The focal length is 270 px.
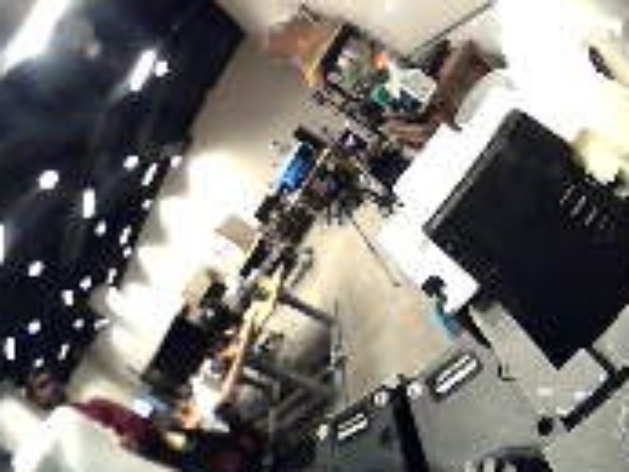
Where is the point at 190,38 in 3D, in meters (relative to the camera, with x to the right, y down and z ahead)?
(-2.216, -3.269, 3.666)

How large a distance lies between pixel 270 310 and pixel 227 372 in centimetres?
62.2

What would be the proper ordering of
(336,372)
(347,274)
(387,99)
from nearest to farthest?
(387,99), (336,372), (347,274)

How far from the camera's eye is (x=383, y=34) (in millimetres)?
1470

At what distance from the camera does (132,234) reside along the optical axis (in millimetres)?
6113

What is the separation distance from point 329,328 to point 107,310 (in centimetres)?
661.8

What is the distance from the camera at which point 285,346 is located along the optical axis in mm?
3411

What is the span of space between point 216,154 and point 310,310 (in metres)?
4.420

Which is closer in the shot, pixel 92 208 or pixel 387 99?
pixel 387 99

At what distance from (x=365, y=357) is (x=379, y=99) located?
178.2 centimetres

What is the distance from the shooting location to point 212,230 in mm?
5972

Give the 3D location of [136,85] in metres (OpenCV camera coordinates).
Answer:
(-2.540, -1.941, 3.021)

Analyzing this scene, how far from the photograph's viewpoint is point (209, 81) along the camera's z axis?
5081 millimetres

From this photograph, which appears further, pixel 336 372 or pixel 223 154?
pixel 223 154

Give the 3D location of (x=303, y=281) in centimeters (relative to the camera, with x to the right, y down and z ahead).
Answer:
(-17.1, 71.9, 438.8)

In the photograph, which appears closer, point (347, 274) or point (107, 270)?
point (347, 274)

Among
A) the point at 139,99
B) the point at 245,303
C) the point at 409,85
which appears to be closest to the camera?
the point at 409,85

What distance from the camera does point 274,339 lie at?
3.715 meters

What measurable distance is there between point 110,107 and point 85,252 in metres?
3.139

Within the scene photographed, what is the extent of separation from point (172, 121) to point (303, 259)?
3.789 meters

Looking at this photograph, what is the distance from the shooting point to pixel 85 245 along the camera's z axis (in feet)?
14.969

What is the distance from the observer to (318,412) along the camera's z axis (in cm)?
205.1

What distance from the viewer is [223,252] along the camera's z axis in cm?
605.7
